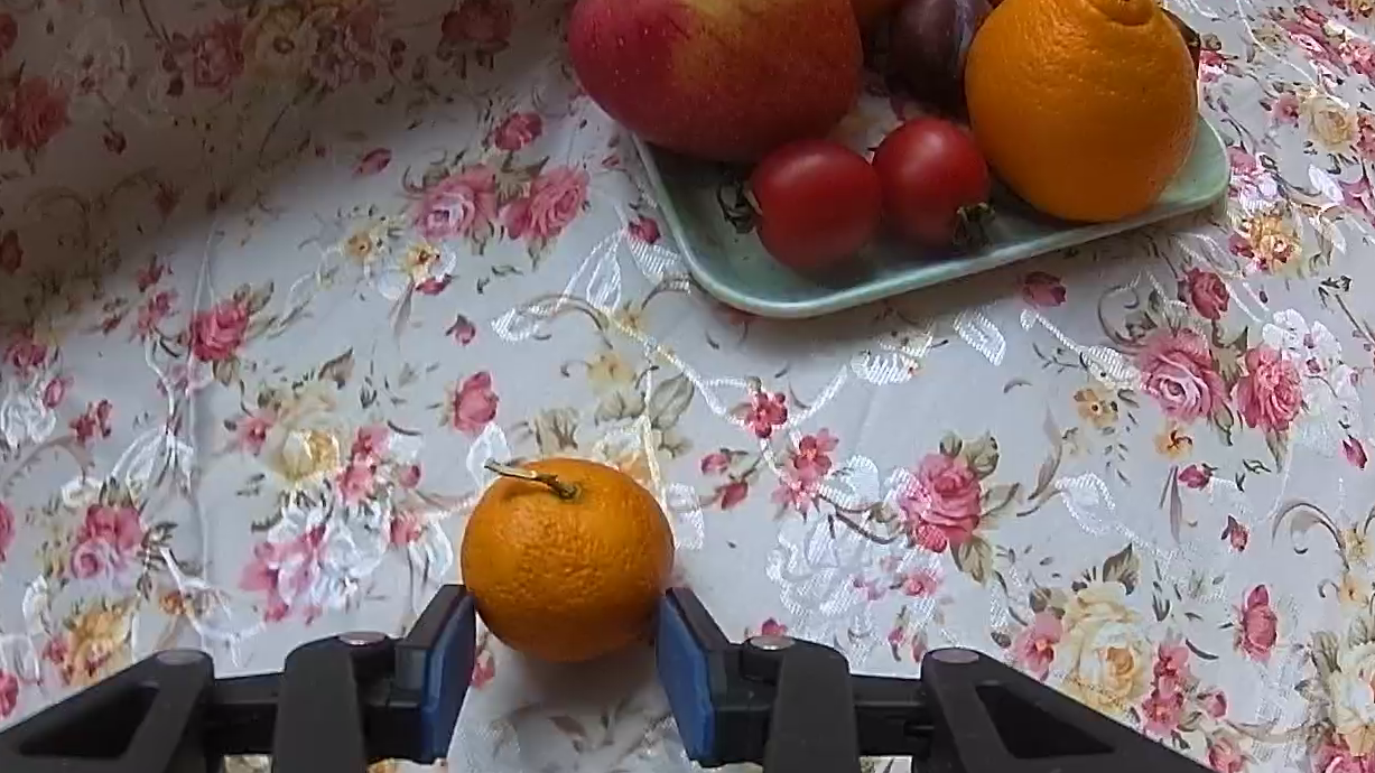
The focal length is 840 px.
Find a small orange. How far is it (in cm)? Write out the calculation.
Pixel: (561, 546)
Edges: (466, 525), (662, 592)
Size in pixels = √((662 - 466)² + (592 - 525)²) = 207 px
True size ≈ 3.4 cm
Depth = focal length · true size / size in pixels = 840 · 3.4 / 207 = 13.8 cm
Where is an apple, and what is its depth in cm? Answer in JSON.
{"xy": [712, 30], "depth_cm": 17.8}
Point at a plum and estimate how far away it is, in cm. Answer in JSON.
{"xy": [936, 25], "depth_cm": 21.5}
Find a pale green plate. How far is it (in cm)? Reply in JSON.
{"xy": [730, 262], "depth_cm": 21.6}
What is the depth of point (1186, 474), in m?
0.165
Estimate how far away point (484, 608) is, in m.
0.134
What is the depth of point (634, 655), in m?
0.174
